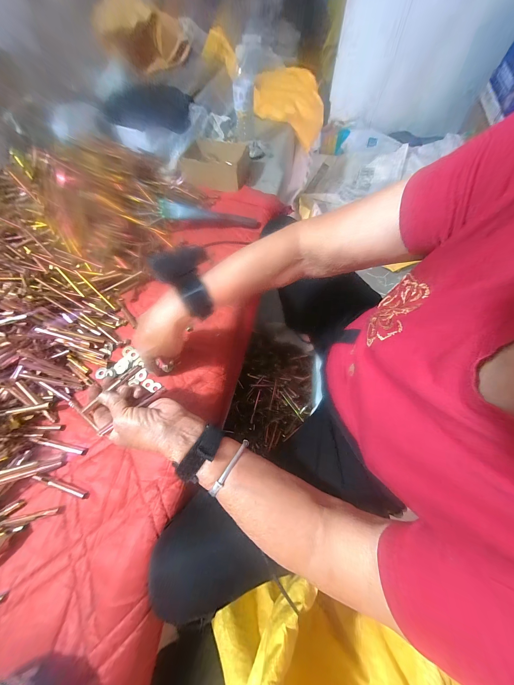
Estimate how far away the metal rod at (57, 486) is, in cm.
32.2
